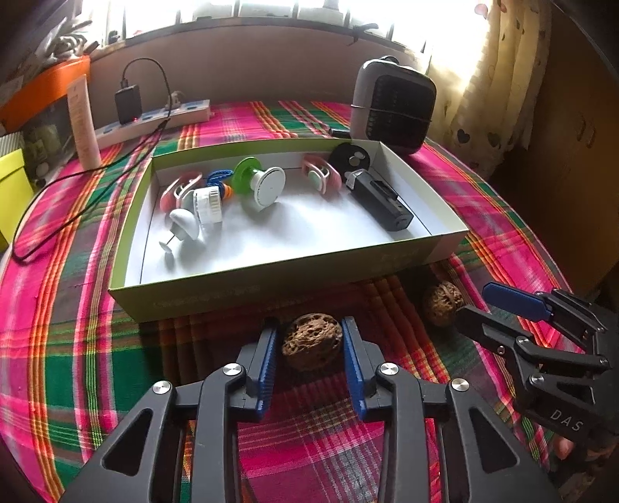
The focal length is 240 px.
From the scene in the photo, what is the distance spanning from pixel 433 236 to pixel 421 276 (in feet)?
0.121

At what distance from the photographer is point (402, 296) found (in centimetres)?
15.4

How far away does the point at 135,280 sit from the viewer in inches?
4.75

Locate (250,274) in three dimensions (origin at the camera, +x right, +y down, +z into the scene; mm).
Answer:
(-28, 5, 110)

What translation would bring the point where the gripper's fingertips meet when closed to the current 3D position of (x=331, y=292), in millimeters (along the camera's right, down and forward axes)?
(14, -16, 18)

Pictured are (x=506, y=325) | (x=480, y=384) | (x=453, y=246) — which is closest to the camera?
(x=506, y=325)

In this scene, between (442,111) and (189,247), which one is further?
(442,111)

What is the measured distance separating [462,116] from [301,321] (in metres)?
0.824

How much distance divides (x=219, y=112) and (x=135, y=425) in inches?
18.44

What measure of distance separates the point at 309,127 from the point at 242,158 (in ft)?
0.607

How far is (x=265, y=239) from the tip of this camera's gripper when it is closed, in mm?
71

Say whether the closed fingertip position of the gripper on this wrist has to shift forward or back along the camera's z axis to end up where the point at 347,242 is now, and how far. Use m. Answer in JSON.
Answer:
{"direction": "forward", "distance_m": 0.046}

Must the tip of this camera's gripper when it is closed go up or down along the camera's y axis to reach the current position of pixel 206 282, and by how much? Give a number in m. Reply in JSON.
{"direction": "up", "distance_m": 0.026}

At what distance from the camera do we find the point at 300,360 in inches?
4.04

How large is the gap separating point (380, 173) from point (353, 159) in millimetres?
52

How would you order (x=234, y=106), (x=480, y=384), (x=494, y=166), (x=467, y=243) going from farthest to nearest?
(x=494, y=166)
(x=234, y=106)
(x=467, y=243)
(x=480, y=384)

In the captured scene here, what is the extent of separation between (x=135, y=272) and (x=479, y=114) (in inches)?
35.72

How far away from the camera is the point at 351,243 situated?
0.176 m

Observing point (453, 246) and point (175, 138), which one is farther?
point (175, 138)

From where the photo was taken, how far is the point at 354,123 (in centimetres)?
27.4

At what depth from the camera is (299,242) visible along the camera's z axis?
0.170 meters

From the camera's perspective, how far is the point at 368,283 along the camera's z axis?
6.18 inches

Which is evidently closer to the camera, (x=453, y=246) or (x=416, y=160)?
(x=453, y=246)

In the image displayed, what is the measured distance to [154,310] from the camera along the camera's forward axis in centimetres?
10.6

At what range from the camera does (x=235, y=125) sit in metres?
0.314

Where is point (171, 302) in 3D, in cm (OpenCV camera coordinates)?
(-7.0, 2.0, 10.5)

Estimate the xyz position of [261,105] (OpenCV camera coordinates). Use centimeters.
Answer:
(-9.7, -31.8, 40.1)
